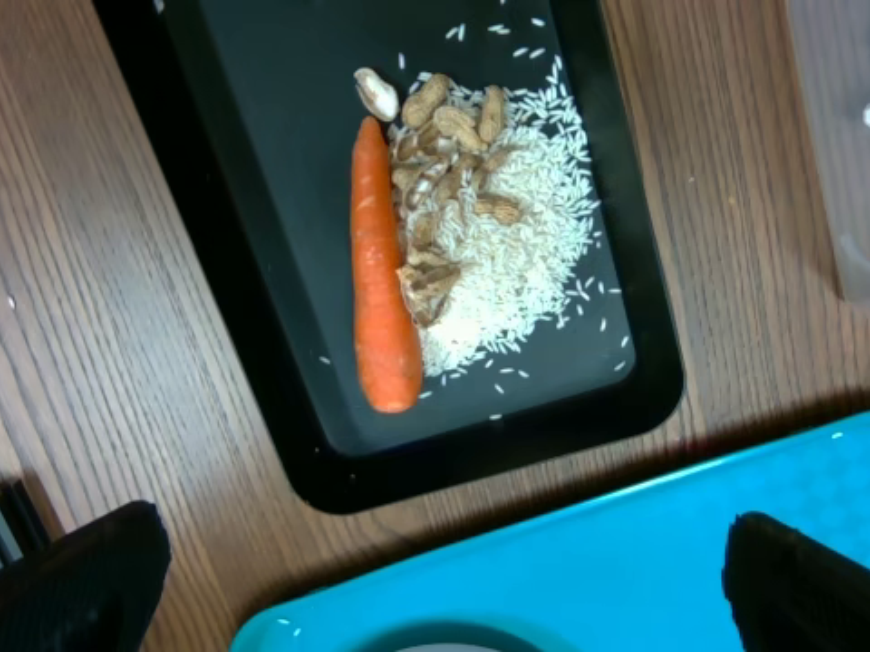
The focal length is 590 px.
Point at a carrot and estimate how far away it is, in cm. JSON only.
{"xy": [386, 345], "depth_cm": 26.8}
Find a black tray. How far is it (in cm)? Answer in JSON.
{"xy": [261, 201], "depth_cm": 28.1}
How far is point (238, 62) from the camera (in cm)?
26.7
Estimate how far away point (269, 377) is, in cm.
28.2
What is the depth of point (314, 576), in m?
0.333
